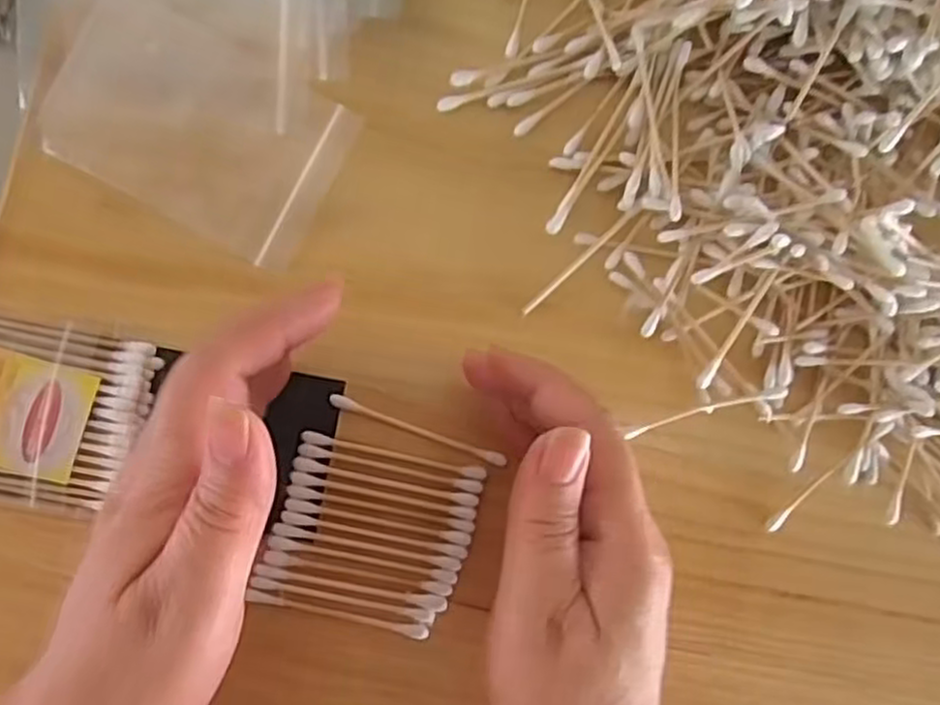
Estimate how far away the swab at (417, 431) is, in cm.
29.1
